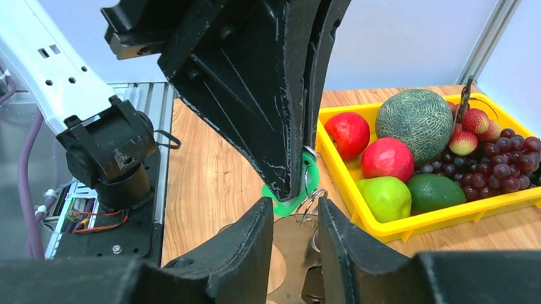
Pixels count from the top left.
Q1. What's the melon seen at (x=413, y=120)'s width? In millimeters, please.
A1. I'd put it at 113 mm.

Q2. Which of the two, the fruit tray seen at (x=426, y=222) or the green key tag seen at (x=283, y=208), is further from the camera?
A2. The fruit tray is further away.

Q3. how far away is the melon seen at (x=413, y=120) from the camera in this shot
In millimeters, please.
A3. That's 451 mm.

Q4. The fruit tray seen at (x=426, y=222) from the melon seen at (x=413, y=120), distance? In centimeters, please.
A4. Estimated: 15.8 cm.

